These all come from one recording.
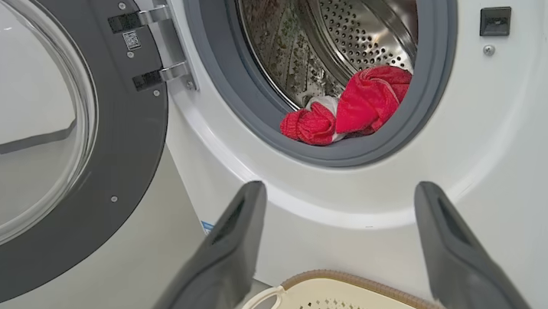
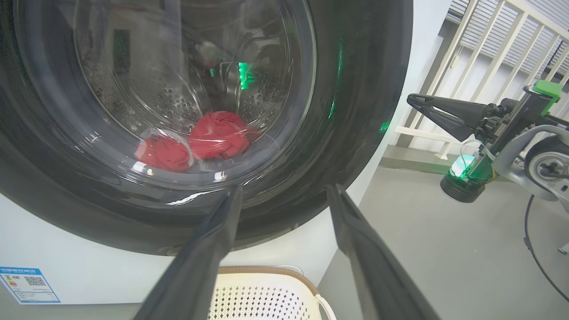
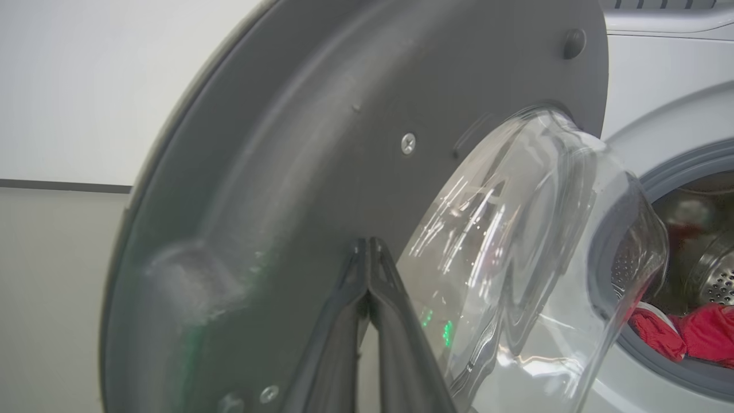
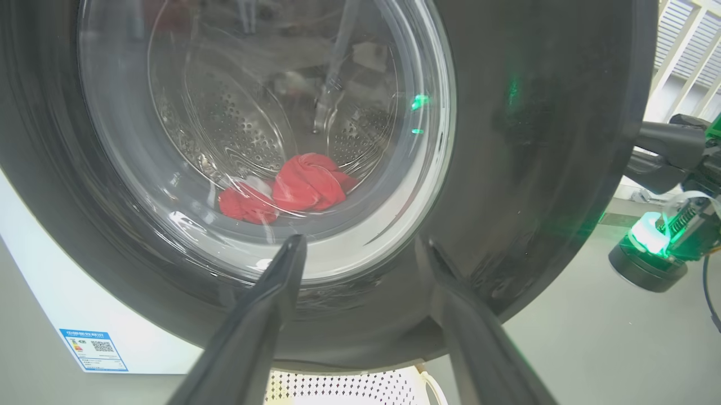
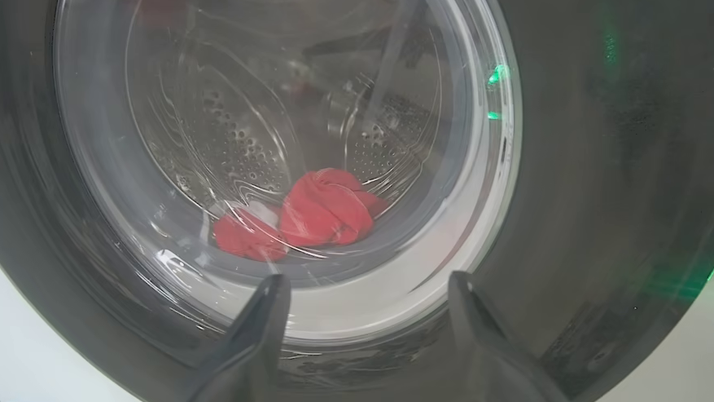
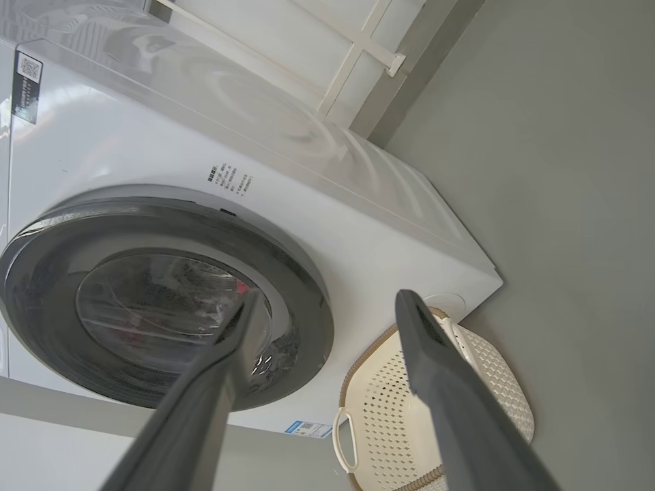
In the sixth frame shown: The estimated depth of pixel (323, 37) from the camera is 116.5cm.
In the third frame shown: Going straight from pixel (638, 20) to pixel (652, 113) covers 10.7cm.
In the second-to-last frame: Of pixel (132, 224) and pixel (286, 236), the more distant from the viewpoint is pixel (286, 236).
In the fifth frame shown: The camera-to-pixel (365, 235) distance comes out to 40.5cm.
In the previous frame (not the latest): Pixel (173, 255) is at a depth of 36.2cm.
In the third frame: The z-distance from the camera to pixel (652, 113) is 31.8cm.
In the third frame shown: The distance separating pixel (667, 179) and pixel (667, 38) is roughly 15.9cm.
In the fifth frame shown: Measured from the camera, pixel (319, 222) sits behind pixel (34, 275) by 10.6cm.
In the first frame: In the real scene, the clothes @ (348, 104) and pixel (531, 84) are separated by 23.5cm, point to point.
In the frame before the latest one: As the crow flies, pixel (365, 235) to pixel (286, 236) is 8.2cm.
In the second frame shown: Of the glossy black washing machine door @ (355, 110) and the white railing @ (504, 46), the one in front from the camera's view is the glossy black washing machine door.
